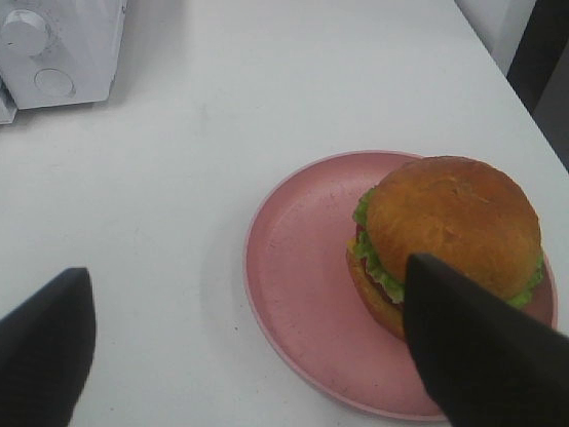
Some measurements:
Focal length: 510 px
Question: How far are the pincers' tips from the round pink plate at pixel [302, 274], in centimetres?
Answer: 27.4 cm.

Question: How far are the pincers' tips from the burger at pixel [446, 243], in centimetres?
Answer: 17.6 cm.

